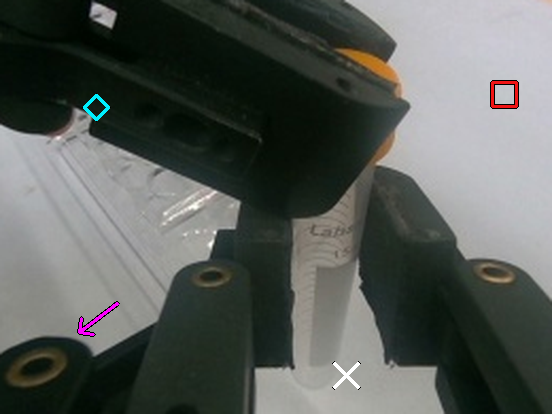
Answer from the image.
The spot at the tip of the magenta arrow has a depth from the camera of 20.0 cm.
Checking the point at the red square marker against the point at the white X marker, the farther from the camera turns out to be the point at the red square marker.
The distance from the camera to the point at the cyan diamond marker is 8.4 cm.
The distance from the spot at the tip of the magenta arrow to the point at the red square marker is 27.5 cm.
